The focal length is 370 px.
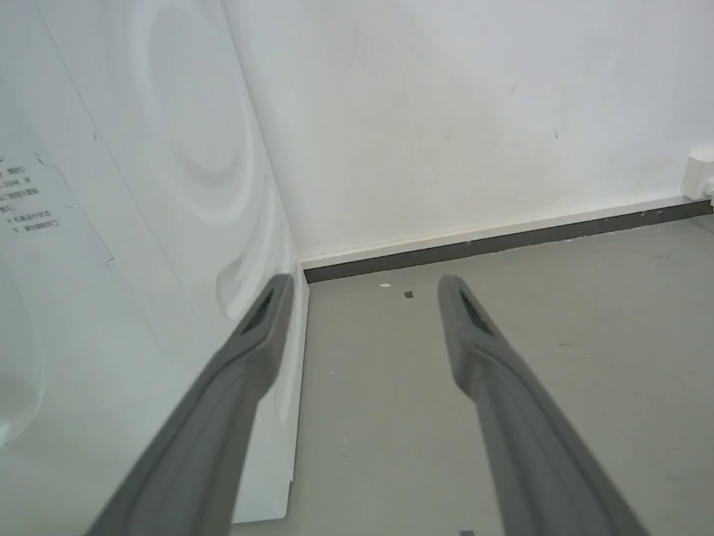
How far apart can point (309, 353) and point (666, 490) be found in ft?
1.819

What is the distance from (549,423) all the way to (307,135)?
69.4 centimetres

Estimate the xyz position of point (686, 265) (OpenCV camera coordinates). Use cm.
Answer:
(65.9, -0.5, 71.2)

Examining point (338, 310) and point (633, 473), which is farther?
point (338, 310)

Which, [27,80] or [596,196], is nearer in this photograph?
[27,80]

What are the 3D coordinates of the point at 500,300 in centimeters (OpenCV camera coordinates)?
(28.7, 6.5, 73.2)

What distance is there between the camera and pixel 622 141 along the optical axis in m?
0.733

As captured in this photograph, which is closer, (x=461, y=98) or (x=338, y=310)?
(x=461, y=98)

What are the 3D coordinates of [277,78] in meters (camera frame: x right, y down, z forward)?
(-0.140, -0.330, 0.632)

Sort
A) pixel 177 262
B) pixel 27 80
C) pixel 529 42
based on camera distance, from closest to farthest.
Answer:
pixel 27 80, pixel 177 262, pixel 529 42

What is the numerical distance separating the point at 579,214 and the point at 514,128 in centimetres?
26.7

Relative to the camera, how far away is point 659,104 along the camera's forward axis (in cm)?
69.7

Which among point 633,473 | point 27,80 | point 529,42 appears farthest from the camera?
point 529,42

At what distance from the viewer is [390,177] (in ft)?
2.430

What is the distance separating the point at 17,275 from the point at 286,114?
531 millimetres

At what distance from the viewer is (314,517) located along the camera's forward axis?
471mm

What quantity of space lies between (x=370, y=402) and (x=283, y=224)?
36.4 cm

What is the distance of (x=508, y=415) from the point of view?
7.0cm

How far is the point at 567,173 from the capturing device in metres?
0.759

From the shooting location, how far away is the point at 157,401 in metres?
0.306

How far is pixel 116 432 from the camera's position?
32.9 centimetres

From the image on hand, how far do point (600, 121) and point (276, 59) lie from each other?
62.8 centimetres

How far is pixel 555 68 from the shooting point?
0.649 meters
